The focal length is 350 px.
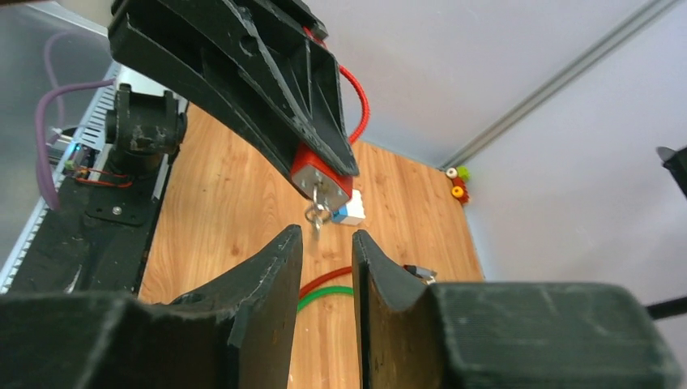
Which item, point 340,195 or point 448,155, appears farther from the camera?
point 448,155

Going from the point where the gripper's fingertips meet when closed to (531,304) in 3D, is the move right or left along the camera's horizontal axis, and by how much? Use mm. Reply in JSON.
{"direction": "right", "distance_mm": 25}

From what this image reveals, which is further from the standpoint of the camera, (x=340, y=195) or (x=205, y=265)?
(x=205, y=265)

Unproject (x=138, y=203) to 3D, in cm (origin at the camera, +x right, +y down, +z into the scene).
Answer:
(-28.2, 1.5, 48.5)

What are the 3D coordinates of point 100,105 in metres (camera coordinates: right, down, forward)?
(-0.371, -0.135, 0.535)

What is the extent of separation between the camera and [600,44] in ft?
2.392

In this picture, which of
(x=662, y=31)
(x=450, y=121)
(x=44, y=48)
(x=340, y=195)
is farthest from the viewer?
(x=450, y=121)

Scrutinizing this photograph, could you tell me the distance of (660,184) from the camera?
0.599 meters

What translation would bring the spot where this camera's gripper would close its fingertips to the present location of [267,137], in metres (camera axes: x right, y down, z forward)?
(-0.031, -0.046, 0.030)

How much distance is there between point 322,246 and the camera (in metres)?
0.623

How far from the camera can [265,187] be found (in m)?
0.624

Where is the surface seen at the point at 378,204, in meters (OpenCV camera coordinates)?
(0.085, 0.027, 0.761)

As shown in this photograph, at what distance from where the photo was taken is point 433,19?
0.674m

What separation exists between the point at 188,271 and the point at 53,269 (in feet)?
0.483

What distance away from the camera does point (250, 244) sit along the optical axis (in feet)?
1.806

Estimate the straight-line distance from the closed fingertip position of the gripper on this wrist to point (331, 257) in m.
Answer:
0.482

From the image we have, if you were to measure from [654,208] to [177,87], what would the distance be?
0.763 metres

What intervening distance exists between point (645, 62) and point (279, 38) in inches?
31.84

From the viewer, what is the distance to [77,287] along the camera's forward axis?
15.79 inches

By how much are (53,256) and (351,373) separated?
42.4 cm

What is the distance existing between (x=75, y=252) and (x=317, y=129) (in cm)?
40.7

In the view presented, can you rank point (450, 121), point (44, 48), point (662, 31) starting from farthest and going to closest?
1. point (450, 121)
2. point (662, 31)
3. point (44, 48)

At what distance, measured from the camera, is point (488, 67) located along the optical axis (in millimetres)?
770

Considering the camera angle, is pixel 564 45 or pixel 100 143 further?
pixel 564 45

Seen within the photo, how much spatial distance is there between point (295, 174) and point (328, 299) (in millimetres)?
439

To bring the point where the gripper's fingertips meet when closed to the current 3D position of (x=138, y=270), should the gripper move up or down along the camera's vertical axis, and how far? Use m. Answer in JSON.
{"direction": "down", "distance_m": 0.083}

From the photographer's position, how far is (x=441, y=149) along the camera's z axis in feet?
3.208
